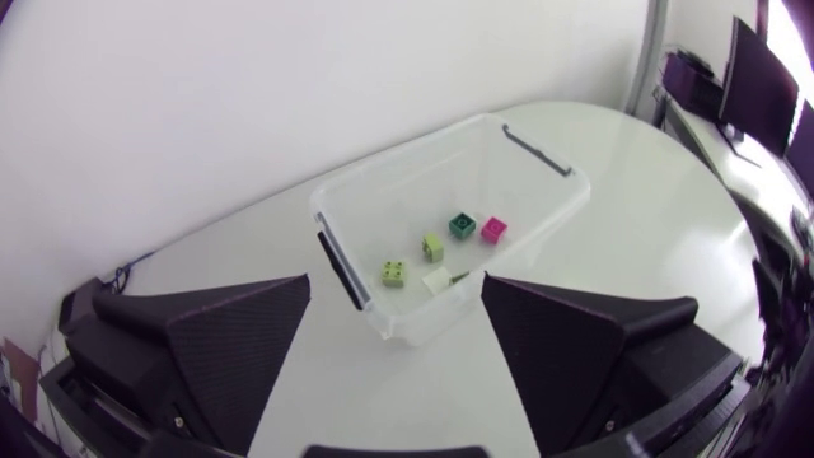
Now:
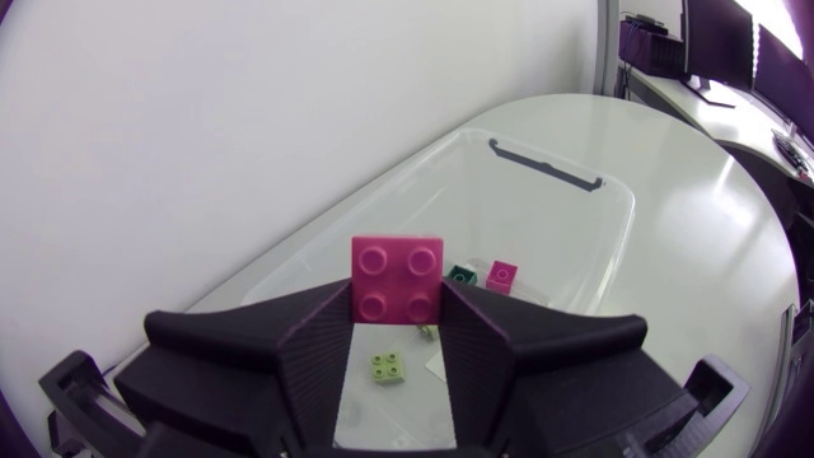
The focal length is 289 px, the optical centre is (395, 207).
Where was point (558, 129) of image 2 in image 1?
[580, 133]
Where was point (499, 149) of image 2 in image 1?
[508, 133]
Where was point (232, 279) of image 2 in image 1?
[283, 193]
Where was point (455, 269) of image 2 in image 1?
[461, 215]
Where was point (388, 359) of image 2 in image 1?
[396, 265]
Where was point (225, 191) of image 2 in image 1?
[297, 122]
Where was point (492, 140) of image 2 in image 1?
[505, 125]
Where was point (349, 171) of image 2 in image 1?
[397, 126]
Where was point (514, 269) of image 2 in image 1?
[504, 226]
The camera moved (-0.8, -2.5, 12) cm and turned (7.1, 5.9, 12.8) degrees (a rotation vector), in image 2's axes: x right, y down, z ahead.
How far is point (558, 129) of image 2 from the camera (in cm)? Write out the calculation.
In image 1: (580, 133)
Lens distortion: too large to triangulate
Estimated depth ≈ 57.0 cm
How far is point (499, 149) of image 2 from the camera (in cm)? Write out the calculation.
In image 1: (508, 133)
Lens distortion: too large to triangulate
Estimated depth ≈ 27.1 cm
